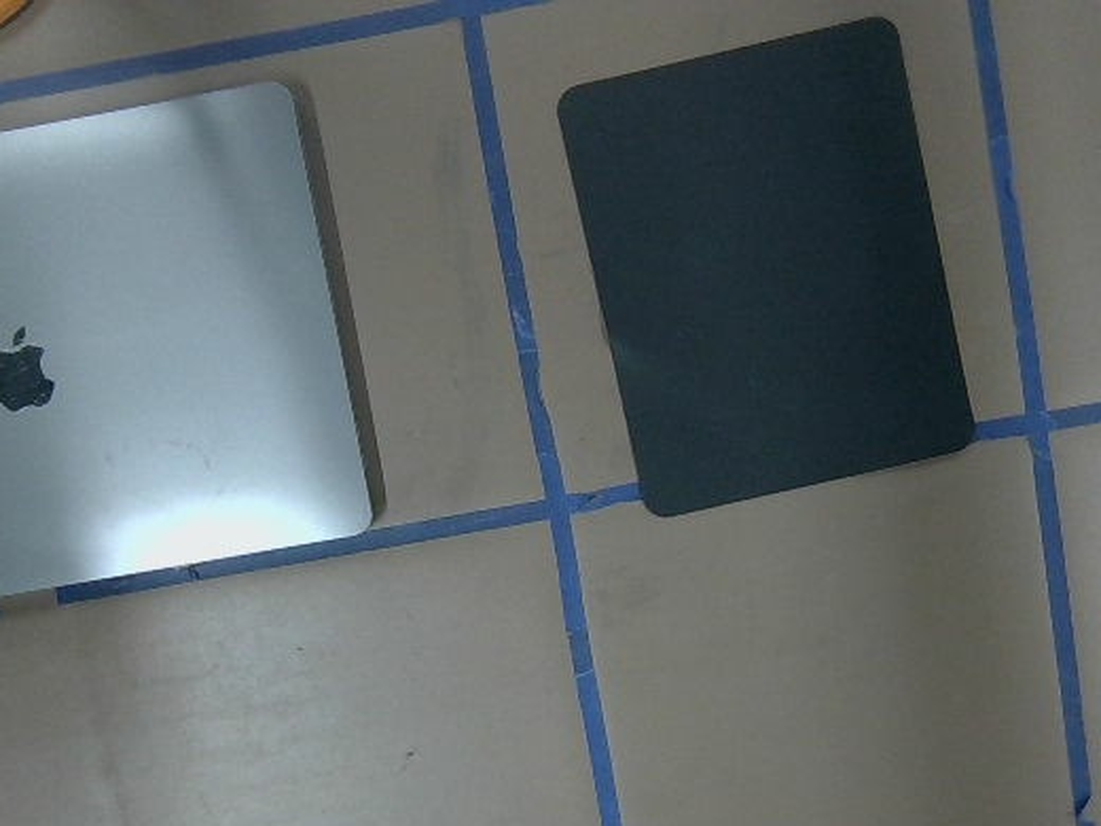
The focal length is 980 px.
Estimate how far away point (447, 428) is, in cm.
47.9
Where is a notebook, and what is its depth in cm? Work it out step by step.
Pixel: (92, 339)
Edges: (48, 125), (132, 572)
Size in the image = sqrt((132 - 48)**2 + (572 - 125)**2) = 455 px
True size ~ 21.5 cm
Distance from the camera = focal length * true size / size in the image = 980 * 21.5 / 455 = 46.3 cm
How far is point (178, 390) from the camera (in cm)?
47.2
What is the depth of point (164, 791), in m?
0.496
